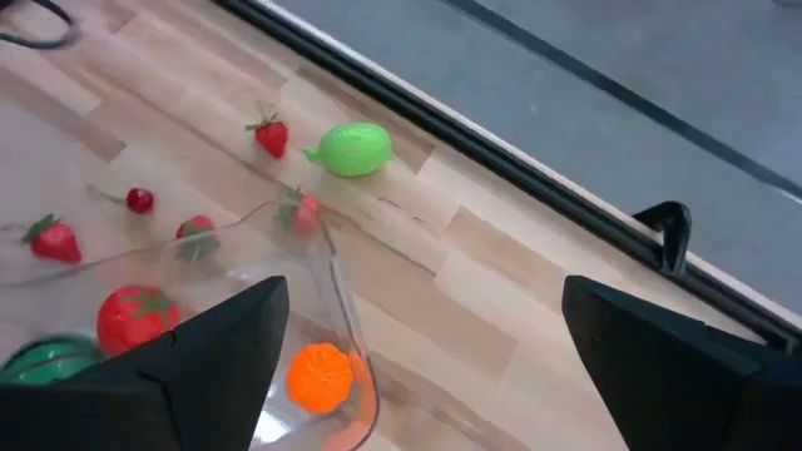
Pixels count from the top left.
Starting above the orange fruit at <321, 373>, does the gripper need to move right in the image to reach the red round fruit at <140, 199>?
no
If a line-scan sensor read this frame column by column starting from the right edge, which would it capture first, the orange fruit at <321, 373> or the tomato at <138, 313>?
the orange fruit
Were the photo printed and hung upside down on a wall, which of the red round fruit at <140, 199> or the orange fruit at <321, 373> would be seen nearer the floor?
the red round fruit
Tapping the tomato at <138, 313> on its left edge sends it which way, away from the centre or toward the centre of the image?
toward the centre
